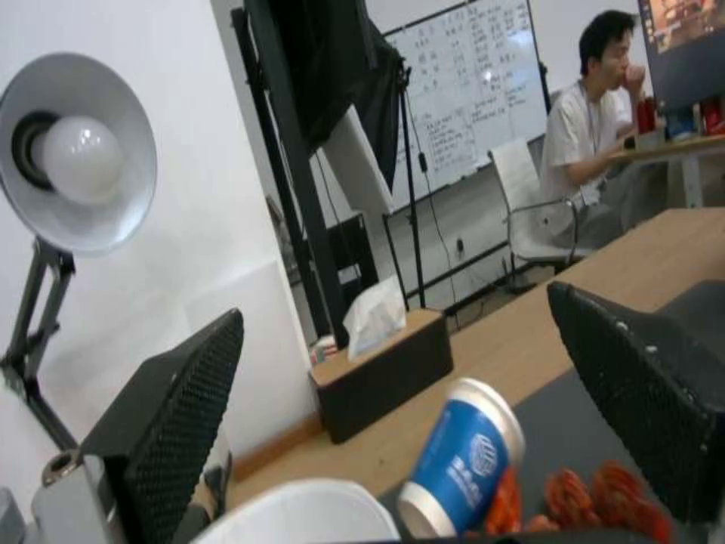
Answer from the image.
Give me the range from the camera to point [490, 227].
Maybe 282.1 centimeters.
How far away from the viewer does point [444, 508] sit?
Depth: 32.1 centimeters.
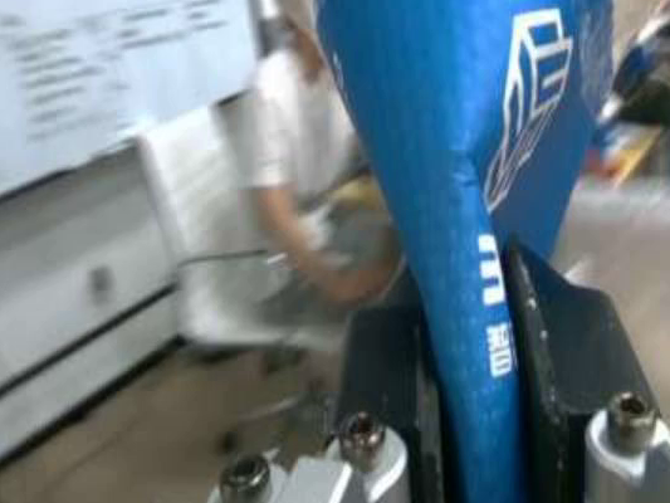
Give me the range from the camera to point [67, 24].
Maybe 220.1 centimeters.
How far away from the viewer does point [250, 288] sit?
Depth: 182.2 centimeters.
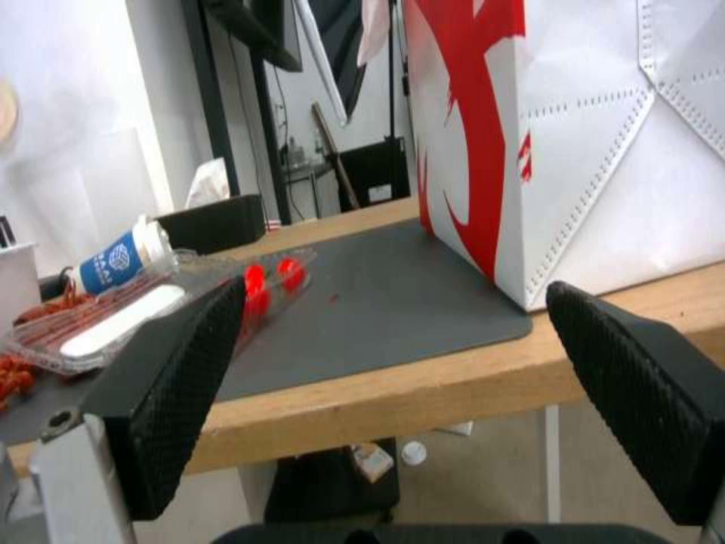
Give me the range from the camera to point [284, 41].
Maybe 132.8 centimeters.
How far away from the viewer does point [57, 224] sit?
Depth: 88.4 centimeters.
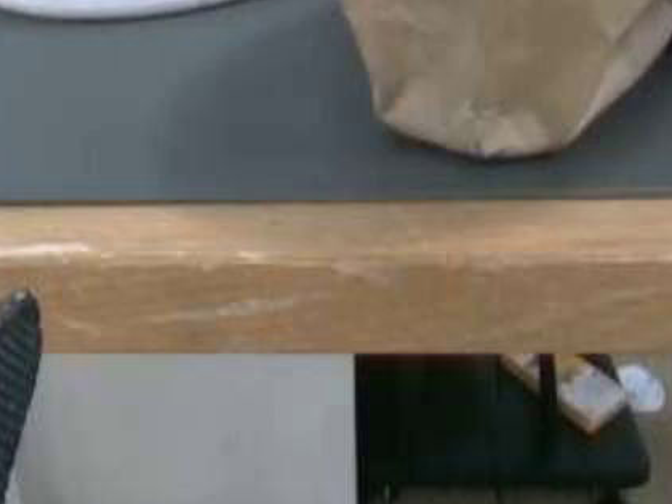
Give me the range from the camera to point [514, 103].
Maybe 20.8 centimeters.
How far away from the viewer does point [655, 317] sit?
Depth: 19.5 centimeters.
